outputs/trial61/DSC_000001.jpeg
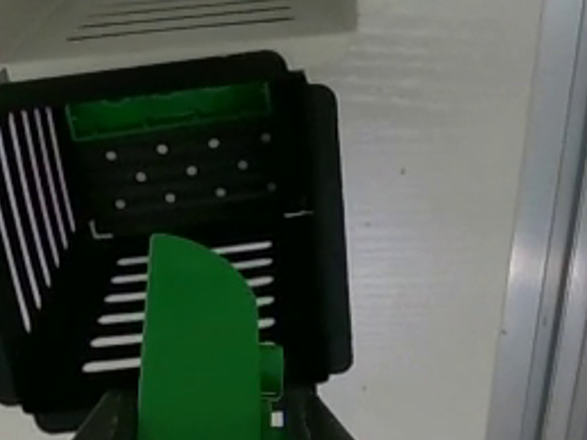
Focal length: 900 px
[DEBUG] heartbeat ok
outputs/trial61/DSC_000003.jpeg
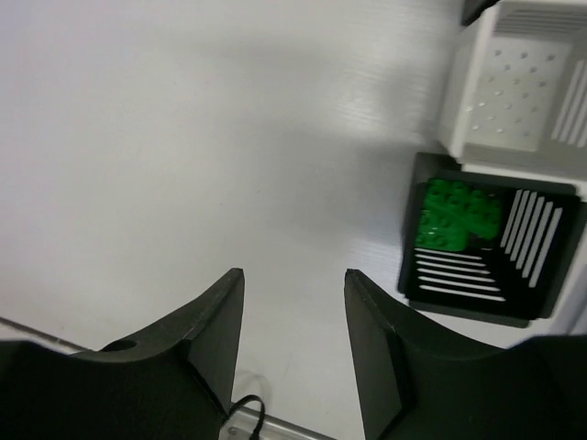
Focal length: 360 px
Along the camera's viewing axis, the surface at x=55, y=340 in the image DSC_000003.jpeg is 46.0 centimeters out.
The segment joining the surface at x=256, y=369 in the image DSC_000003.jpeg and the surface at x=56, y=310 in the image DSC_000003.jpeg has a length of 26.3 centimeters.
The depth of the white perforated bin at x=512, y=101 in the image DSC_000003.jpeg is 25.9 centimeters.
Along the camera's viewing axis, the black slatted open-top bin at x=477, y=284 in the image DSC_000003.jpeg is 24.0 centimeters out.
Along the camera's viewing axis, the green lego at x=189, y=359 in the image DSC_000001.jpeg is 14.1 centimeters out.
